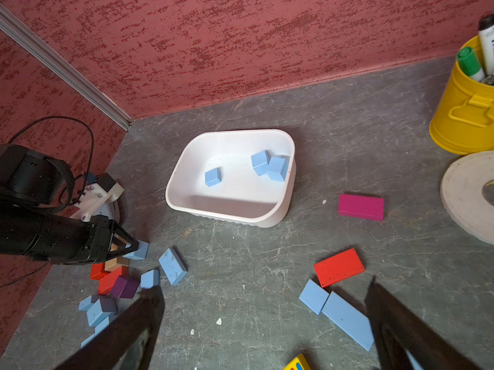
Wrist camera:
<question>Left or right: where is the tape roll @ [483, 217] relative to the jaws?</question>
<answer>right</answer>
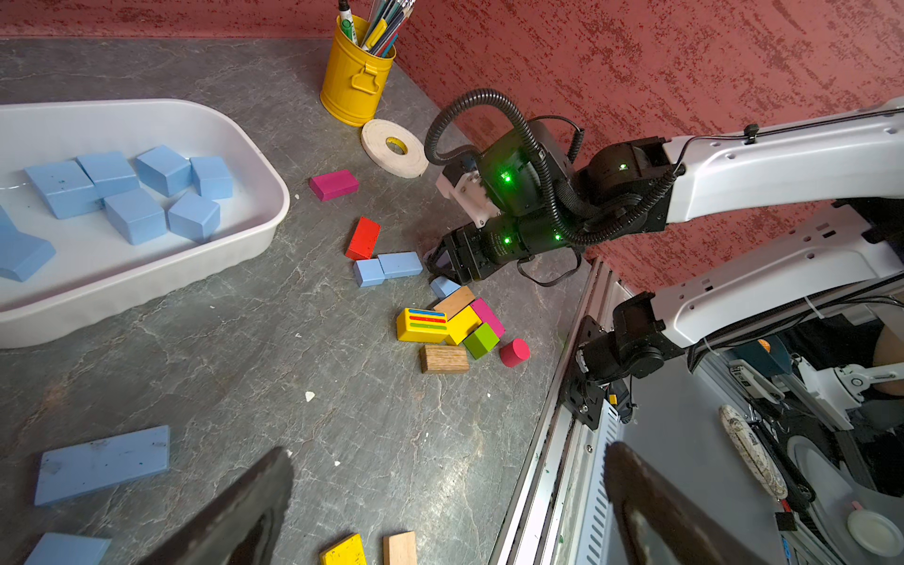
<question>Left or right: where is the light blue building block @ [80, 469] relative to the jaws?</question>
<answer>left</answer>
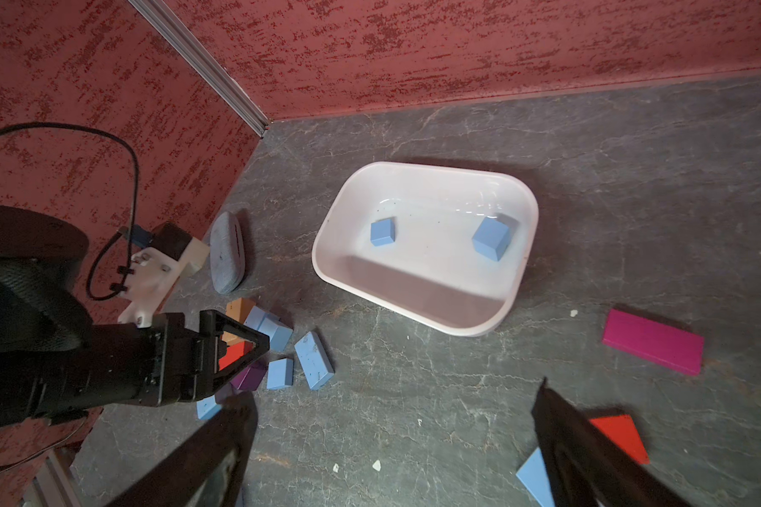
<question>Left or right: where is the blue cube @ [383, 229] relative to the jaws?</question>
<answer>left</answer>
